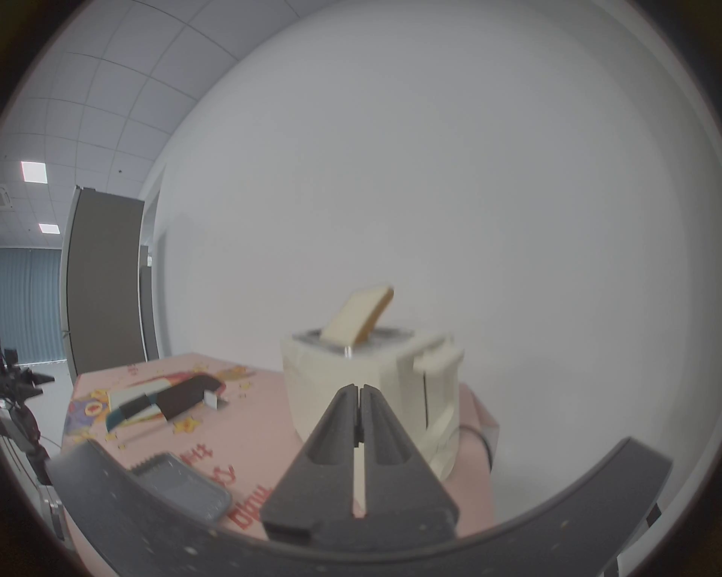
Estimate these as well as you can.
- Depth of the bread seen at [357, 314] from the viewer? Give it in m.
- 0.218 metres
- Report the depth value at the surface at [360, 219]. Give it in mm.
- 438 millimetres
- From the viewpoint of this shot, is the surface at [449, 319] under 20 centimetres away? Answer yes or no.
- No
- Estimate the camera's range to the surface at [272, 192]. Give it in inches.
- 21.7 inches
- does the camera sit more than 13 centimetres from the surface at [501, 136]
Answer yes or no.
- Yes
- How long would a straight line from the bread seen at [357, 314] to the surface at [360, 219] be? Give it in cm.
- 29.0 centimetres
